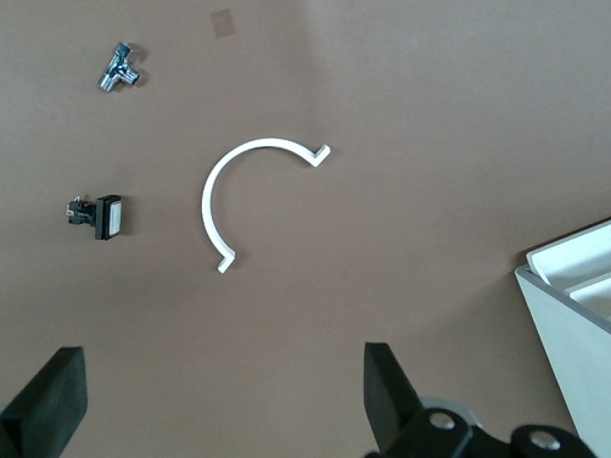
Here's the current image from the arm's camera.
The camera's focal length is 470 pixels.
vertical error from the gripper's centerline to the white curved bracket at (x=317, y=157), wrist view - 0.049 m up
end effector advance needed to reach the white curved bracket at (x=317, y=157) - 0.394 m
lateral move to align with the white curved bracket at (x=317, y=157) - 0.080 m right
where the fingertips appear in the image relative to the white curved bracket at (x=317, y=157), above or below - below
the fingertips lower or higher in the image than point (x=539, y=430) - higher
